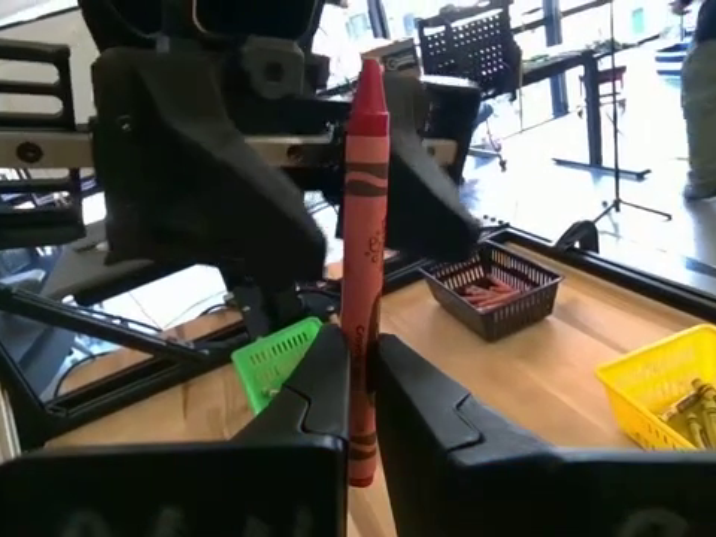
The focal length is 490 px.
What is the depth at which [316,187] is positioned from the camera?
0.610 feet

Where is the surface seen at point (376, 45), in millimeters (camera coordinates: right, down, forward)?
(90, -1122, 2441)

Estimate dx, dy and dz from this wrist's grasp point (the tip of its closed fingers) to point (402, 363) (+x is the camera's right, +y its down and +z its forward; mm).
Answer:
(5, -2, -22)

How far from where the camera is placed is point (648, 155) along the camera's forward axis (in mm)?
3247

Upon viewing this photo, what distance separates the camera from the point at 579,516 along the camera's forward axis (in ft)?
0.125

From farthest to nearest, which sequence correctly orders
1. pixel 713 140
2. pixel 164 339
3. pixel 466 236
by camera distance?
pixel 713 140, pixel 164 339, pixel 466 236

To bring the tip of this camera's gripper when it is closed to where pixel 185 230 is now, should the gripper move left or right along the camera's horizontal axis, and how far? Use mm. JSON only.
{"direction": "left", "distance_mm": 51}

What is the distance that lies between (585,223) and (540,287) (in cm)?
20.1

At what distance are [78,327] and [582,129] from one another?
3.886 meters

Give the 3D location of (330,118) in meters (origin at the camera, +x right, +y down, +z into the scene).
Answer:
(-0.010, -0.055, 0.177)

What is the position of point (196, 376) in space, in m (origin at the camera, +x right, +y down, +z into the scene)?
(-0.225, 0.150, 0.657)

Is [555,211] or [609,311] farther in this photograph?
[555,211]

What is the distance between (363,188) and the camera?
9.1 centimetres

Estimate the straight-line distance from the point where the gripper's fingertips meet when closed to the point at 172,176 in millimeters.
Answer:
75

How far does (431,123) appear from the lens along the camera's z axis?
207 mm

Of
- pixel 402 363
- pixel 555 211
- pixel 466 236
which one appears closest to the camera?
pixel 402 363

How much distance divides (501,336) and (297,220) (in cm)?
51.1

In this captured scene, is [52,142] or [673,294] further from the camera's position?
[673,294]

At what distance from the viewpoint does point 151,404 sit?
0.624 m

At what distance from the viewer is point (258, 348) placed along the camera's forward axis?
0.586 metres

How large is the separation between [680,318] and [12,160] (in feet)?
1.962

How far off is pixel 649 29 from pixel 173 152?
4.531 m

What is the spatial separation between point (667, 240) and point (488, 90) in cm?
110.6

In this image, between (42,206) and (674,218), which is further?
(674,218)

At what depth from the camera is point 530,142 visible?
384.2 cm

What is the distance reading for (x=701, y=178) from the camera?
2.541 metres

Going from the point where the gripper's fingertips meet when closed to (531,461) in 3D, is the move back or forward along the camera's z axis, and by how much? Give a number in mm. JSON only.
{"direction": "back", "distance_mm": 67}
